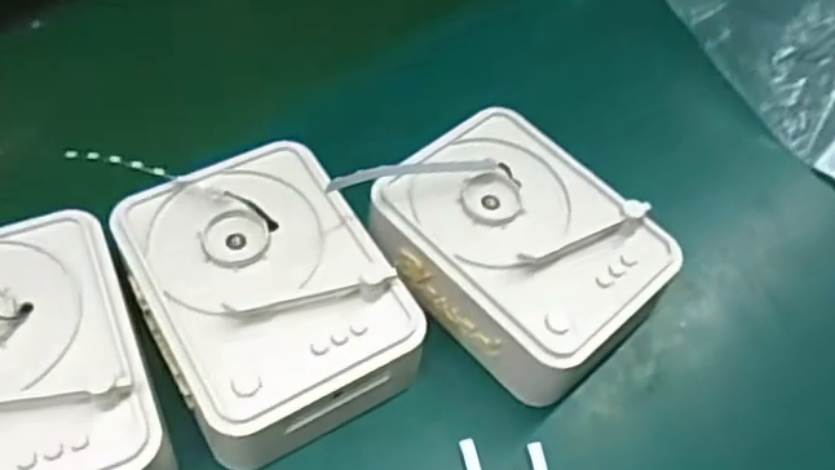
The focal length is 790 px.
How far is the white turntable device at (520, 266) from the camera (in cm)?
37.5
